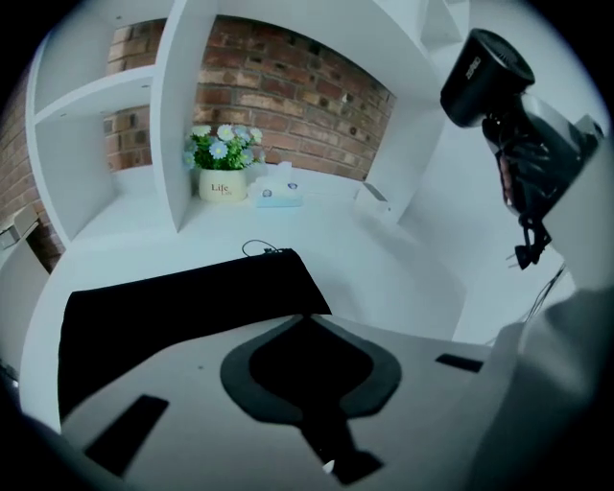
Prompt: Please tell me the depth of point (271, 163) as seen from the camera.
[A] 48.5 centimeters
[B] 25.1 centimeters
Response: A

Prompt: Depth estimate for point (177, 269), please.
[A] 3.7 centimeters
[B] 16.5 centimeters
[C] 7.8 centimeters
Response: B

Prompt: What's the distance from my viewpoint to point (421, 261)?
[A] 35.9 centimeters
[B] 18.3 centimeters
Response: A

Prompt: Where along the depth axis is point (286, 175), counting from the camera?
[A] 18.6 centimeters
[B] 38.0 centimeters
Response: B

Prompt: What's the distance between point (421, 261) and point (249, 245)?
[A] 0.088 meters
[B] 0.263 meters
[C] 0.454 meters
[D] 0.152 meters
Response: C

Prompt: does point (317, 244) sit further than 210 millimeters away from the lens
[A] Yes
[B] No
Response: A

